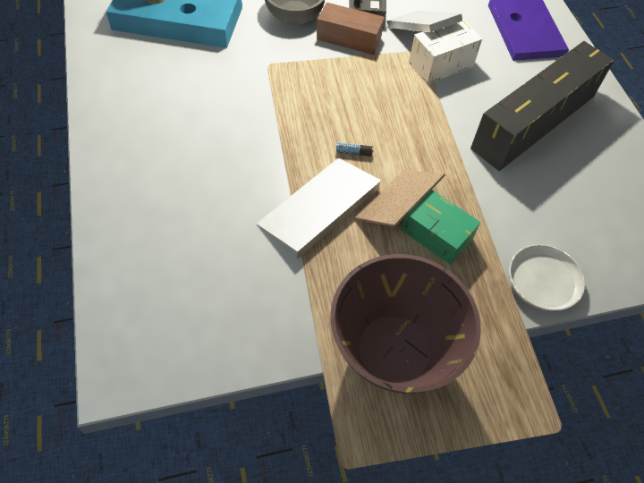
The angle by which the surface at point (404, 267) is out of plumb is 17 degrees.
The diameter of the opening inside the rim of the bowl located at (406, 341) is 0.146 m.
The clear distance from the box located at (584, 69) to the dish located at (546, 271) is 0.128 m.
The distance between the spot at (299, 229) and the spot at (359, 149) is 0.155 m.
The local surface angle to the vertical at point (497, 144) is 0 degrees.
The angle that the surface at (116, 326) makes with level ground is 0 degrees.
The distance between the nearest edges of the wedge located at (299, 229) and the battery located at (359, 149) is 0.007 m.
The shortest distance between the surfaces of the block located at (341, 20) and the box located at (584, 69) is 0.224 m.
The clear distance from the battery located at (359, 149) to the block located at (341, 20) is 0.195 m.
